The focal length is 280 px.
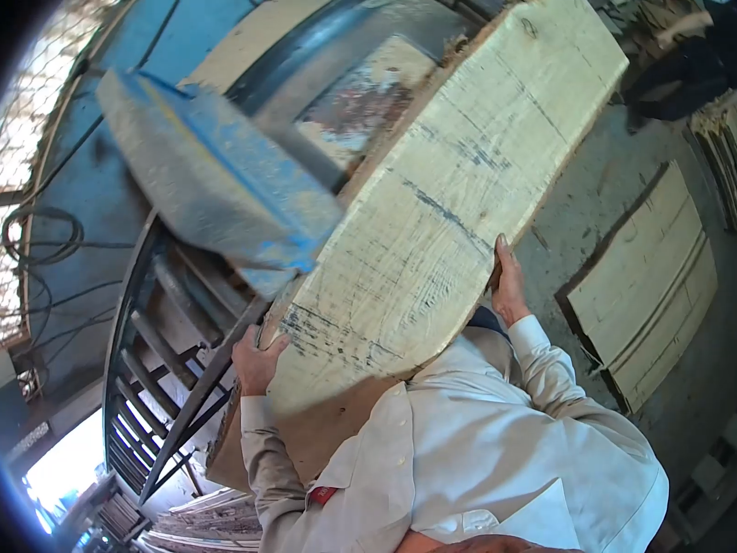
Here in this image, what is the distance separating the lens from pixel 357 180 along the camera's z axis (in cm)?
40.7

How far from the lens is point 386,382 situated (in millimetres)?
568

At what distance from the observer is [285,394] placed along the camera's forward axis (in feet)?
1.837

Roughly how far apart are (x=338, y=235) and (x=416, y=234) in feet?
0.419

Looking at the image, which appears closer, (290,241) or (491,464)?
(491,464)

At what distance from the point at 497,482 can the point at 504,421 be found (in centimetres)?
9.4

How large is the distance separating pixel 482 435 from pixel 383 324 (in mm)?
303

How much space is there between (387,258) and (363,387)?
28.9 cm

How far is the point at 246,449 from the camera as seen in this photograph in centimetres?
40.5

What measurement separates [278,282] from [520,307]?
15.92 inches

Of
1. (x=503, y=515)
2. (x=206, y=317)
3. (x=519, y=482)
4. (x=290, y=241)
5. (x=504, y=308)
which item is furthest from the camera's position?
(x=206, y=317)

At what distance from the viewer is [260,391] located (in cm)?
47.4

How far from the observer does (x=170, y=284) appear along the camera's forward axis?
24.06 inches

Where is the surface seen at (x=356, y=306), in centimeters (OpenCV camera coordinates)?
(-2.1, 5.1, 49.2)

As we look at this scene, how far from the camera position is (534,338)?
0.423 m

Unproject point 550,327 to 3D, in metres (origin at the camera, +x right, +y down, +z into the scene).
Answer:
(1.040, 0.297, 1.361)

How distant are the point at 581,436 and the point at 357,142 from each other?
576mm

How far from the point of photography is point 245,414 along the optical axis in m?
0.454

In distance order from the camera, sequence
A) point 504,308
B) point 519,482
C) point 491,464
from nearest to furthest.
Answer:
point 519,482 → point 491,464 → point 504,308

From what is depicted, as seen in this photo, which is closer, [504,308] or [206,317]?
[504,308]

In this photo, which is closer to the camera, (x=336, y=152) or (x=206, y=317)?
(x=336, y=152)

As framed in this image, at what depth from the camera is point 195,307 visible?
0.608m

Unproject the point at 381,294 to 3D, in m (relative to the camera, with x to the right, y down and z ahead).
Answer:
(0.023, 0.031, 0.490)
